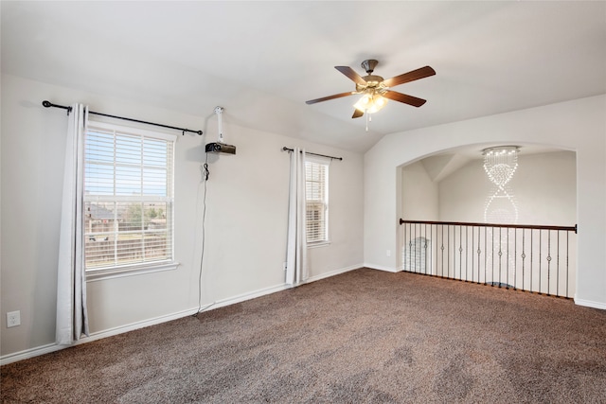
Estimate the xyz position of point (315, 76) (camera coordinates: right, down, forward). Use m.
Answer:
(0.14, -1.37, 3.12)

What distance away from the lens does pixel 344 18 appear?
7.09 feet

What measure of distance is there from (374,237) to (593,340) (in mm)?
3444

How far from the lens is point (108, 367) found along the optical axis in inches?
92.7

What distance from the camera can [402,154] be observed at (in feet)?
17.8

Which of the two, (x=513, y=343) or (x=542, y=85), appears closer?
(x=513, y=343)

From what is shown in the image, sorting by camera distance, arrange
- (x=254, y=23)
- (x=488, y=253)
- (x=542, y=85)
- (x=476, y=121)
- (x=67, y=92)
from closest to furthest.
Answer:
(x=254, y=23) < (x=67, y=92) < (x=542, y=85) < (x=476, y=121) < (x=488, y=253)

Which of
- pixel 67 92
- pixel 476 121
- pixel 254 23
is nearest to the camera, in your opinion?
pixel 254 23

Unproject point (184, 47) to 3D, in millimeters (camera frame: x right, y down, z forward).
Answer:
(-1055, -1370, 2549)

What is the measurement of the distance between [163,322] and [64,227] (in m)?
1.42

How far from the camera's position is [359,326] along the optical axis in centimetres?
313

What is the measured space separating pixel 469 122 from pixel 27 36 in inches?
211

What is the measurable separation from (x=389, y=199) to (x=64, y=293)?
4984 mm

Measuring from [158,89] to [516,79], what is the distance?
3925mm

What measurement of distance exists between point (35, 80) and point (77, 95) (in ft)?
0.97

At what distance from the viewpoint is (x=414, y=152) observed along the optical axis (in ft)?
17.3

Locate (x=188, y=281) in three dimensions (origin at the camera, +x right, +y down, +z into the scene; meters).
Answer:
(-1.38, 0.96, 3.47)

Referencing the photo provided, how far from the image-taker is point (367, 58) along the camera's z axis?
8.95 feet

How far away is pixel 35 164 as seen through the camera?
99.7 inches

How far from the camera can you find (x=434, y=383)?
84.3 inches

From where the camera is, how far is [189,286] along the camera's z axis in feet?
11.4

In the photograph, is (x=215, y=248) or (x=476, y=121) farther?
(x=476, y=121)

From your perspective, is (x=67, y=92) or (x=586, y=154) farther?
(x=586, y=154)
